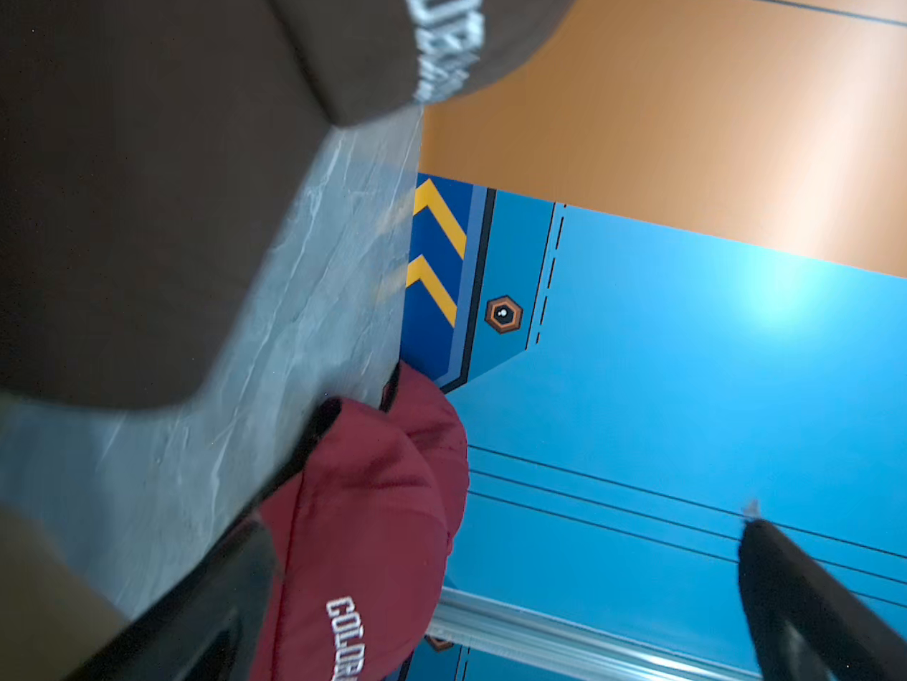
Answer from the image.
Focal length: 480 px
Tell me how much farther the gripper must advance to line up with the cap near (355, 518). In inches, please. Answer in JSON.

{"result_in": 5.5}

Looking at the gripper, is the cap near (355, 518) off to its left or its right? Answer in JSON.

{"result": "left"}

